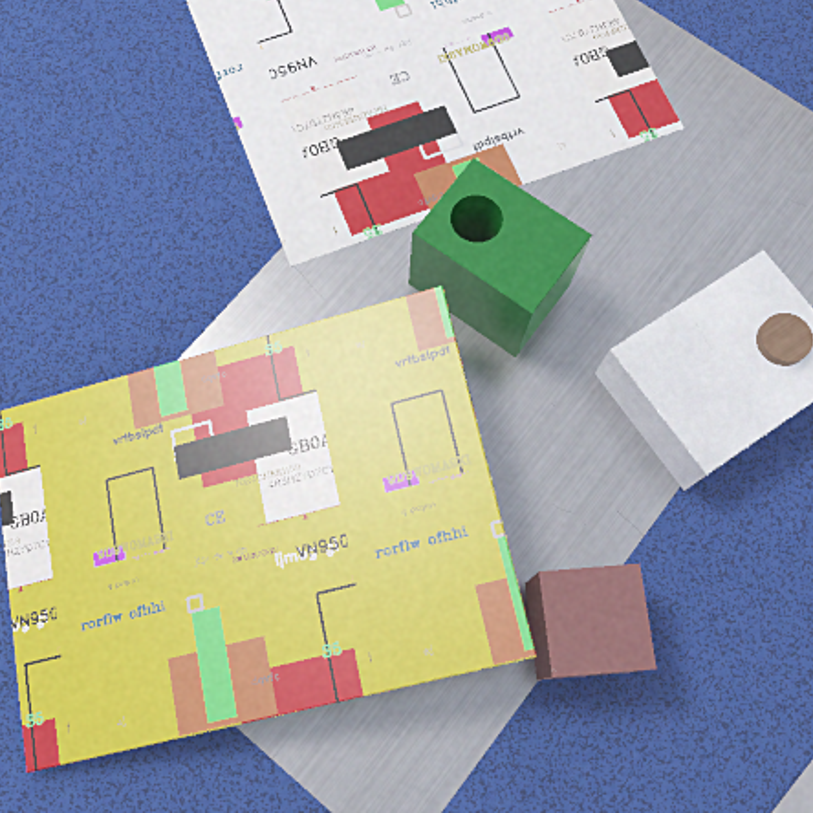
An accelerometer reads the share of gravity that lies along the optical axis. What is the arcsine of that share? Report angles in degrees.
74°.
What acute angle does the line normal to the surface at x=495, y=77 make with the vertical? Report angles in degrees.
0°.
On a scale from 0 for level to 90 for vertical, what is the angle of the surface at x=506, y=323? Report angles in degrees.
90°.
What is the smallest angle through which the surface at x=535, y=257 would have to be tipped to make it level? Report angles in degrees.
0°.
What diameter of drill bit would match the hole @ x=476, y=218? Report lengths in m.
0.023 m.
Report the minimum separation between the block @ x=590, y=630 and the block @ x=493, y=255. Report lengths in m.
0.103 m.
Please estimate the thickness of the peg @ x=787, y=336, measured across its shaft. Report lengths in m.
0.022 m.
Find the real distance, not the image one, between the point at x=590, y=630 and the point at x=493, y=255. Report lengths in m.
0.157 m.
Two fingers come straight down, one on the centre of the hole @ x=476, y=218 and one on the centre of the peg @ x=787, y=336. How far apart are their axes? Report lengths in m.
0.141 m.
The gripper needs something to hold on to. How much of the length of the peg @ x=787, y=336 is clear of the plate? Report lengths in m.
0.006 m.
